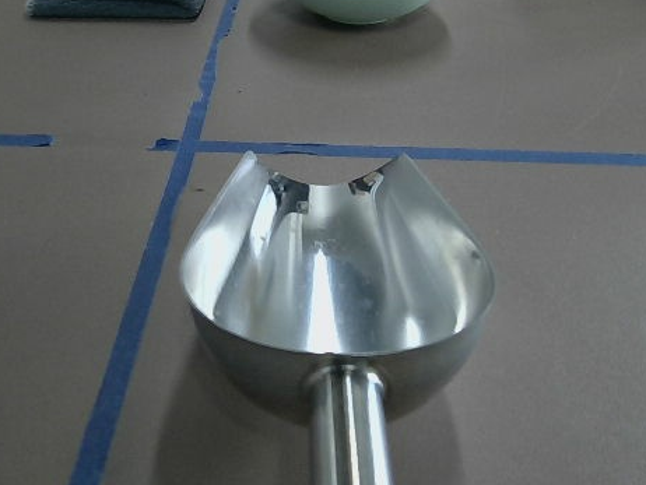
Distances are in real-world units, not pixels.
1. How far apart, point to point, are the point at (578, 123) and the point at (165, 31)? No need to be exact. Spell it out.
two hundred seventy-one millimetres
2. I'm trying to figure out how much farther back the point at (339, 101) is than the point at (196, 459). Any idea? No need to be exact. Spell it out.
one hundred seventy-two millimetres
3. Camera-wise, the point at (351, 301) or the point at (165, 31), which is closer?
the point at (351, 301)
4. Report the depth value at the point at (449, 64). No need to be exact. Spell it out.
four hundred seventeen millimetres
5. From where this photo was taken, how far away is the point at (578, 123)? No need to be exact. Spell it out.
three hundred sixty-nine millimetres
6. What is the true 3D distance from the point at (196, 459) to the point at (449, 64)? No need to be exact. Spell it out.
three hundred four millimetres
